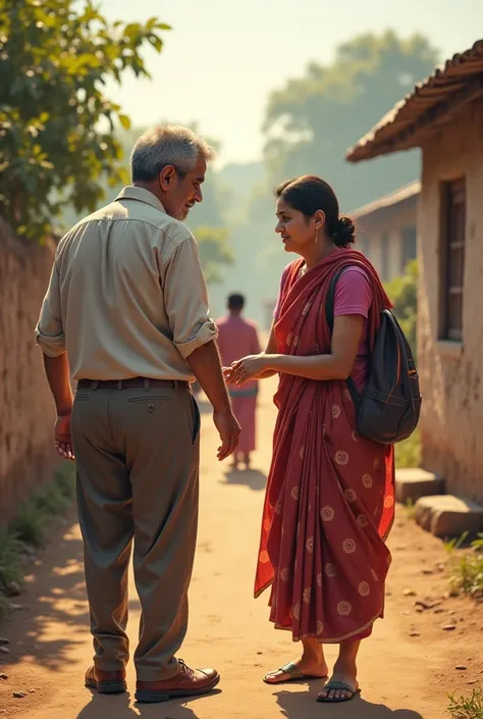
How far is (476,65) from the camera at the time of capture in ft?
21.0

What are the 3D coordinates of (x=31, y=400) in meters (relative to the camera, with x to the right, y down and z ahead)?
(-1.67, 0.32, 8.57)

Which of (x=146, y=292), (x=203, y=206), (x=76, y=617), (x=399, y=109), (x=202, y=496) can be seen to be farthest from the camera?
(x=203, y=206)

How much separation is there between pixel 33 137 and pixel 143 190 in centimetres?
466

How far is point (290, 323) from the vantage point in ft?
14.1

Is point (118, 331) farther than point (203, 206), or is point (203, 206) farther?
point (203, 206)

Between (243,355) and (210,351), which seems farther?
(243,355)

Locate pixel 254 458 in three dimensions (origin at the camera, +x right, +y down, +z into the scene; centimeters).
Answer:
(15, 115, 1254)

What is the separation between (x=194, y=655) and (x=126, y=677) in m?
0.59

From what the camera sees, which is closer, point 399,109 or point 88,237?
point 88,237

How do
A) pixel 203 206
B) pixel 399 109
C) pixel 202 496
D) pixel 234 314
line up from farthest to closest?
pixel 203 206
pixel 234 314
pixel 202 496
pixel 399 109

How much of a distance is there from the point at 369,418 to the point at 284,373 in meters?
0.46

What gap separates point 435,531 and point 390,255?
17.6 m

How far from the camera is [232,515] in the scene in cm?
888

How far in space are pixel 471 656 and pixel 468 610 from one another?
2.66ft

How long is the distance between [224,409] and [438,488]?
16.2ft

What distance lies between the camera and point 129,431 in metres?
3.95

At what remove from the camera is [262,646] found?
204 inches

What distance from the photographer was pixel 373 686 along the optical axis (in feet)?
14.5

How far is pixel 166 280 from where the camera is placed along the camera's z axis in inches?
154

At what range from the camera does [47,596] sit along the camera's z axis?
6.27 meters

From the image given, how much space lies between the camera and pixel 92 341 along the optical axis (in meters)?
3.97

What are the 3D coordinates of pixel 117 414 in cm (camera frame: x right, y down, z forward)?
(-45, 20, 396)
